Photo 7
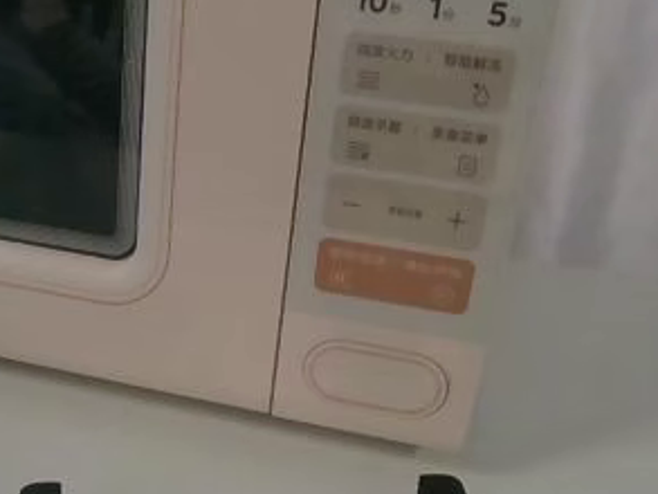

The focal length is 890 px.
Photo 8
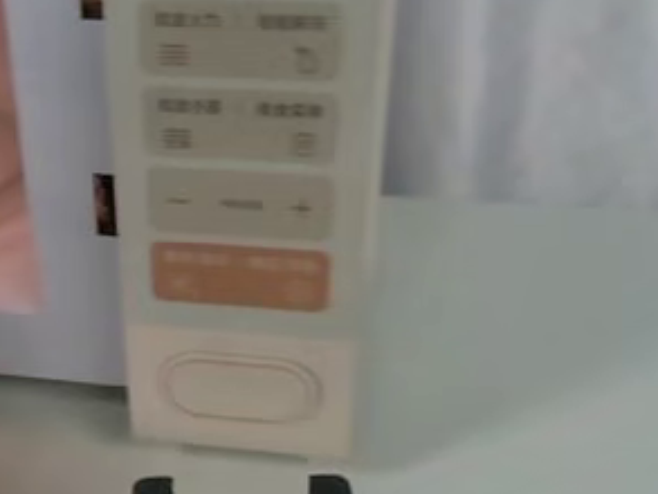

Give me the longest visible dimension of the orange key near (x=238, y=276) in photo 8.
about 0.058 m
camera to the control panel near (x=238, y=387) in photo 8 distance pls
about 0.309 m
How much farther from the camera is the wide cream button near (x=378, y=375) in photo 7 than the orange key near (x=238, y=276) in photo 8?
0.064 m
